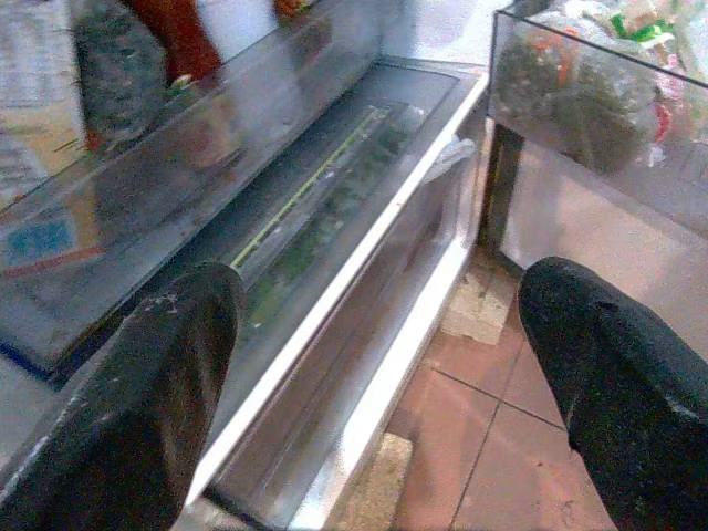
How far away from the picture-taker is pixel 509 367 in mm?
725

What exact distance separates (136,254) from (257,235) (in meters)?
0.10

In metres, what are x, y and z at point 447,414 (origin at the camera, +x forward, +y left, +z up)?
(0.691, -0.134, -0.227)

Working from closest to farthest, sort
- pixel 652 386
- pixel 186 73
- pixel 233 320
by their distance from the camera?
1. pixel 652 386
2. pixel 233 320
3. pixel 186 73

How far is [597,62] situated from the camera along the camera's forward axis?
0.32 metres

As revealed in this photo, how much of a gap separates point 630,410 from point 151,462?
0.07m

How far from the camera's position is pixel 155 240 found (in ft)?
1.08

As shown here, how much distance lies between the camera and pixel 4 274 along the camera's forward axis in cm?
23.9

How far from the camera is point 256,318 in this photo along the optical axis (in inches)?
13.12

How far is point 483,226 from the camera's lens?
2.315 ft

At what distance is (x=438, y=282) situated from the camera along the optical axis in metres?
0.68

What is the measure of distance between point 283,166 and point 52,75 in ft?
0.73

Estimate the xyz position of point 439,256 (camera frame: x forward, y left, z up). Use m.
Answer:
(0.678, -0.119, 0.015)

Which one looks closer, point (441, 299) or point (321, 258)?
point (321, 258)

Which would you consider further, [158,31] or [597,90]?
[597,90]

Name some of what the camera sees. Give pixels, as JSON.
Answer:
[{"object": "bottom drawer", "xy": [331, 221]}]

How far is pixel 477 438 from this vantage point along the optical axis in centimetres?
66.7

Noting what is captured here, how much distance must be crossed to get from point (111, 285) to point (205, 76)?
0.530ft
